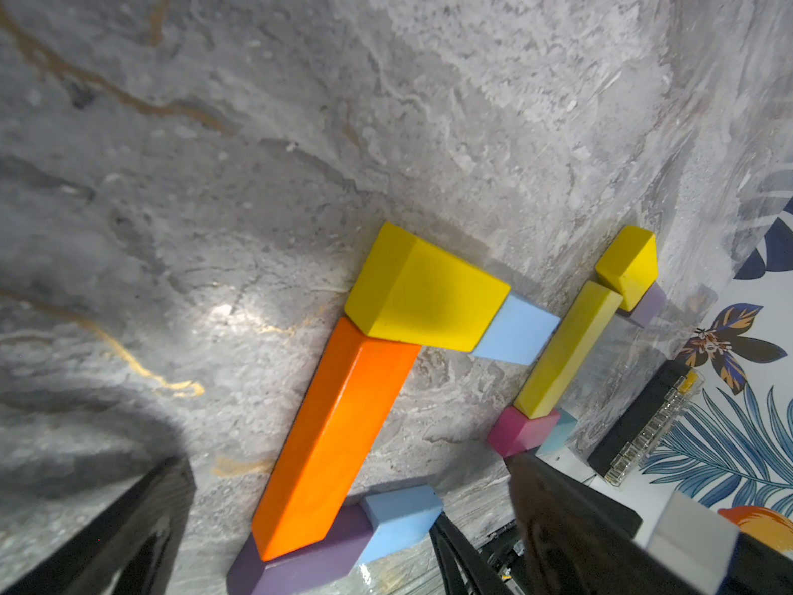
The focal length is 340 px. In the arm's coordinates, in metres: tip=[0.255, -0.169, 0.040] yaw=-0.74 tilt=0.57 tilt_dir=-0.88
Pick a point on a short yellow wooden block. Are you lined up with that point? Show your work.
Short yellow wooden block: pixel (423, 298)
Going straight down, the gripper lands at: (318, 425)
Offset right in the image ≈ 0.036 m
Offset up in the image ≈ 0.036 m
Image right, in the arm's axes = (cos(yaw), sin(yaw)) = (cos(-0.74), sin(-0.74)) = (0.738, -0.674)
Image up, in the arm's axes = (-sin(yaw), cos(yaw)) = (0.674, 0.738)
Move = offset right × image right + offset up × image up = 0.036 × (0.738, -0.674) + 0.036 × (0.674, 0.738) = (0.051, 0.002) m
Target = tip + move = (0.255, -0.169) + (0.051, 0.002) = (0.306, -0.167) m
Length of the move = √(0.051² + 0.002²) = 0.051 m
Lined up (within 0.02 m)? 0.051 ≥ 0.02, so no
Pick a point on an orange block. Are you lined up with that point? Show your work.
Orange block: pixel (366, 366)
Going straight down, the gripper lands at: (318, 425)
Offset right in the image ≈ 0.017 m
Offset up in the image ≈ 0.018 m
Image right, in the arm's axes = (cos(yaw), sin(yaw)) = (cos(-0.74), sin(-0.74)) = (0.738, -0.674)
Image up, in the arm's axes = (-sin(yaw), cos(yaw)) = (0.674, 0.738)
Move = offset right × image right + offset up × image up = 0.017 × (0.738, -0.674) + 0.018 × (0.674, 0.738) = (0.025, 0.002) m
Target = tip + move = (0.255, -0.169) + (0.025, 0.002) = (0.280, -0.167) m
Length of the move = √(0.025² + 0.002²) = 0.025 m
Lined up (within 0.02 m)? 0.025 ≥ 0.02, so no
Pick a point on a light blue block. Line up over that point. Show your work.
Light blue block: pixel (520, 330)
Going straight down, the gripper lands at: (318, 425)
Offset right in the image ≈ 0.098 m
Offset up in the image ≈ 0.000 m
Image right, in the arm's axes = (cos(yaw), sin(yaw)) = (cos(-0.74), sin(-0.74)) = (0.738, -0.674)
Image up, in the arm's axes = (-sin(yaw), cos(yaw)) = (0.674, 0.738)
Move = offset right × image right + offset up × image up = 0.098 × (0.738, -0.674) + 0.000 × (0.674, 0.738) = (0.072, -0.066) m
Target = tip + move = (0.255, -0.169) + (0.072, -0.066) = (0.327, -0.235) m
Length of the move = √(0.072² + (-0.066)²) = 0.098 m
Already lined up (within 0.02 m)? 0.098 ≥ 0.02, so no
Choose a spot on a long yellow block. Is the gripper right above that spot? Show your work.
Long yellow block: pixel (590, 313)
Going straight down, the gripper lands at: (318, 425)
Offset right in the image ≈ 0.178 m
Offset up in the image ≈ -0.024 m (as if seen from straight overhead; perspective puts the point's pixel above the landing spot)
Image right, in the arm's axes = (cos(yaw), sin(yaw)) = (cos(-0.74), sin(-0.74)) = (0.738, -0.674)
Image up, in the arm's axes = (-sin(yaw), cos(yaw)) = (0.674, 0.738)
Move = offset right × image right + offset up × image up = 0.178 × (0.738, -0.674) + (-0.024) × (0.674, 0.738) = (0.115, -0.138) m
Target = tip + move = (0.255, -0.169) + (0.115, -0.138) = (0.370, -0.307) m
Length of the move = √(0.115² + (-0.138)²) = 0.180 m
Lined up (within 0.02 m)? 0.180 ≥ 0.02, so no
